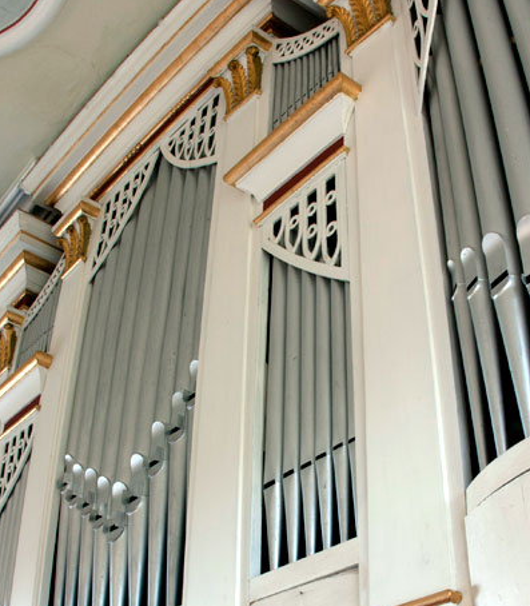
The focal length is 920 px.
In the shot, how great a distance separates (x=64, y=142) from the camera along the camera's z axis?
226 inches

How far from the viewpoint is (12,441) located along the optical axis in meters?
5.52

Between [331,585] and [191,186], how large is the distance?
8.10 ft

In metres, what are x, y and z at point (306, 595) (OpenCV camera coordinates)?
(0.13, 0.89, 2.84)

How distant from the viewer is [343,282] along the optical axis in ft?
11.0

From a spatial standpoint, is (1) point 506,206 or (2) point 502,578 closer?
(2) point 502,578

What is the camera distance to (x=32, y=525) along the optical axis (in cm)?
460

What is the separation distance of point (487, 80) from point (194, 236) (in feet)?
6.11

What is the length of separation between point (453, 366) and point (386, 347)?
28 centimetres

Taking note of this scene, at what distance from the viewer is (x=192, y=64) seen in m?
5.12

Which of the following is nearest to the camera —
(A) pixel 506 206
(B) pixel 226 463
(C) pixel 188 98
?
(A) pixel 506 206

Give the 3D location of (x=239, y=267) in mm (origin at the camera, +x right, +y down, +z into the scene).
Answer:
(-106, -149, 3852)

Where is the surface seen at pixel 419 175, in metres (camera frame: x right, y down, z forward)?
(0.54, -0.44, 3.16)

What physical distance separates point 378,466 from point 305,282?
1.01 metres

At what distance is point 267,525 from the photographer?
3130 mm

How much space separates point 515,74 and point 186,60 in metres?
2.61

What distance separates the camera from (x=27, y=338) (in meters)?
6.04

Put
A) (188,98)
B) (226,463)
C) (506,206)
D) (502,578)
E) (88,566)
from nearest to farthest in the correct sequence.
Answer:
1. (502,578)
2. (506,206)
3. (226,463)
4. (88,566)
5. (188,98)

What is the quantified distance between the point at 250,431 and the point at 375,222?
88cm

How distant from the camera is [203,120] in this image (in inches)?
195

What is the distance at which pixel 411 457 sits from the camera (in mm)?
2633

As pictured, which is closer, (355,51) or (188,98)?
(355,51)
